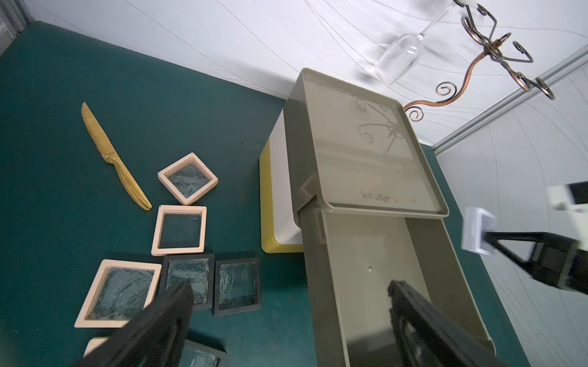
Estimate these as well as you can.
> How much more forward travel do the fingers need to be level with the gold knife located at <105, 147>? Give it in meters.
0.258 meters
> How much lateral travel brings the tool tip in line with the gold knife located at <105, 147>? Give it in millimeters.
left: 303 millimeters
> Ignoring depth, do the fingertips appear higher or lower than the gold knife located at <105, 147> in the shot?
lower
